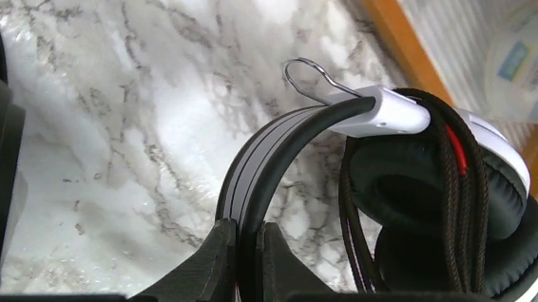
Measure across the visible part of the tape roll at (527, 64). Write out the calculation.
True size ~ 10.2 cm
Opposite edges: (526, 4), (526, 122)
Apparent size = 122 - 4 = 118 px
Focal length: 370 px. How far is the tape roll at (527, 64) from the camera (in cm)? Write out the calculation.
Distance from the camera = focal length * true size / apparent size = 370 * 10.2 / 118 = 32.0 cm
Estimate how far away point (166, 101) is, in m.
0.197
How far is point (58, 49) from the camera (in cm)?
16.4
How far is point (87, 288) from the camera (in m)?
0.198
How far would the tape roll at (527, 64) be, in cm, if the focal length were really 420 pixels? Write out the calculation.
Distance from the camera = focal length * true size / apparent size = 420 * 10.2 / 118 = 36.3 cm
